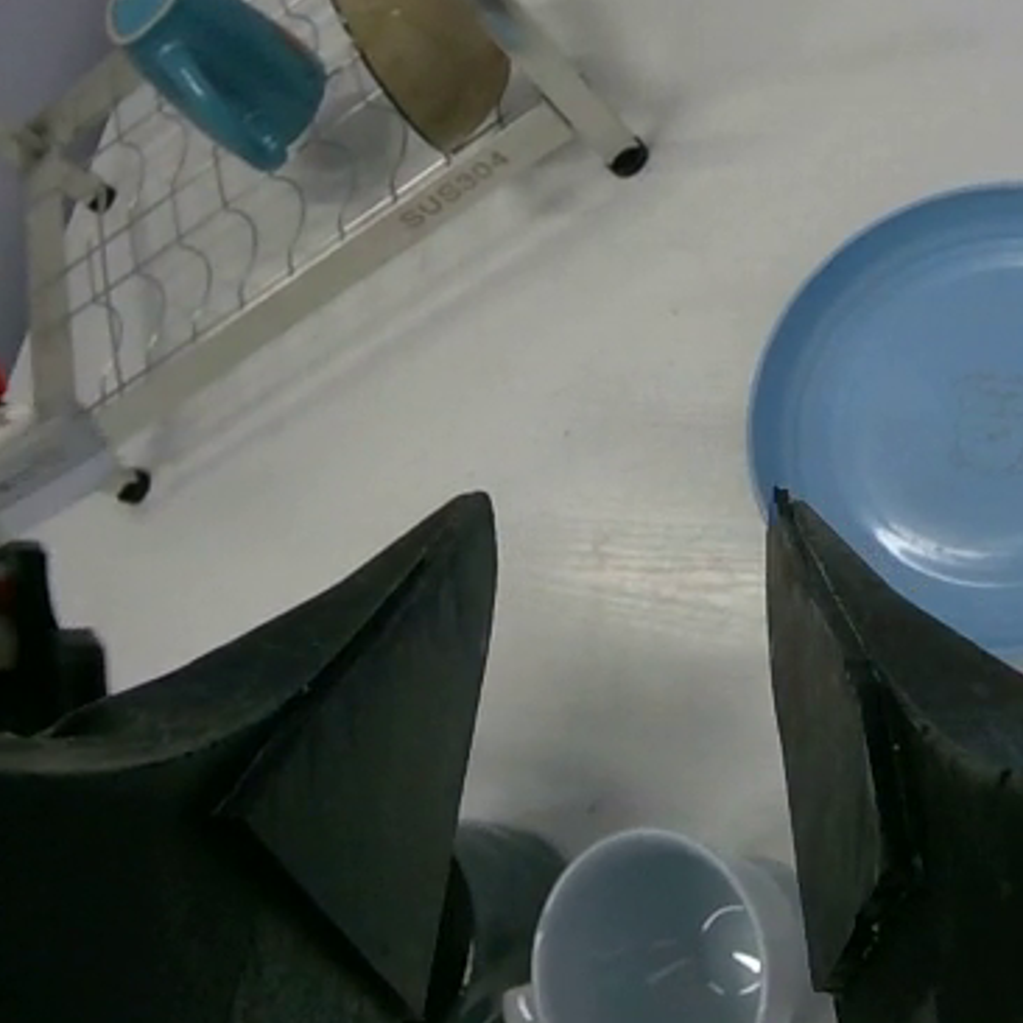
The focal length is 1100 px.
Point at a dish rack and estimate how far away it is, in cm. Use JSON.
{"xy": [174, 252], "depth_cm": 76.5}
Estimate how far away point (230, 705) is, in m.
0.077
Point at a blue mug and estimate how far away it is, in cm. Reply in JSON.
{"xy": [199, 43], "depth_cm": 59.4}
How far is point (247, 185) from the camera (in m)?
0.754
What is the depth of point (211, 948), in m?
0.063
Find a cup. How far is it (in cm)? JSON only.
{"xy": [672, 943], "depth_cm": 39.5}
